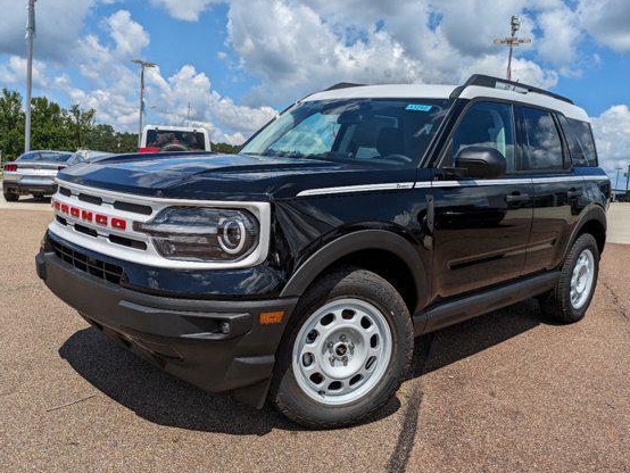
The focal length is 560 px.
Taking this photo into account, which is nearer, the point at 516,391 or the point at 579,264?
the point at 516,391

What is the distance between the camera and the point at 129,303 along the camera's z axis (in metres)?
2.46

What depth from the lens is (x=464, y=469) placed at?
2561mm

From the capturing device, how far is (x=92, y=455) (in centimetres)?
257

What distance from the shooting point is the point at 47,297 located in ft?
16.9

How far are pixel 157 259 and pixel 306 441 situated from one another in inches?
45.5

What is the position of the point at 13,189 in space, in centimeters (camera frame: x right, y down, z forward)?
(-765, -120, 1452)

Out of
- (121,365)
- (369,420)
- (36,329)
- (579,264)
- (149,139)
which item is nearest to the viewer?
(369,420)

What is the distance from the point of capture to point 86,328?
4.27 metres

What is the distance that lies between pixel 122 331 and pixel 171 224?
0.55 m

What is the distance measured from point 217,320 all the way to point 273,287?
275 millimetres

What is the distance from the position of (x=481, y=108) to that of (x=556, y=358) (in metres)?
1.93

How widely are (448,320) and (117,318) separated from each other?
191cm

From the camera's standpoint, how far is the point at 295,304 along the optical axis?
2521mm

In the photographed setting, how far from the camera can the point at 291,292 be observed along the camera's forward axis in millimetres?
2512

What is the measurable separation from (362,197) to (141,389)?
66.6 inches

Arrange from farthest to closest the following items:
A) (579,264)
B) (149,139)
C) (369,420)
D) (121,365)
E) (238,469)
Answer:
(149,139), (579,264), (121,365), (369,420), (238,469)

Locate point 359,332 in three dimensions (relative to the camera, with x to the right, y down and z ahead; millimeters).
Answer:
(233, 497, 2897)

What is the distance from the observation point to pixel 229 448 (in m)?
2.67

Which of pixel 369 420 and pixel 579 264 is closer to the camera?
pixel 369 420

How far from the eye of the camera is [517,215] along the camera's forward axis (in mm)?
3846

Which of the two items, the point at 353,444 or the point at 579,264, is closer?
the point at 353,444

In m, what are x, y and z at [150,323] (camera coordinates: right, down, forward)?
(-0.69, 0.37, 2.40)
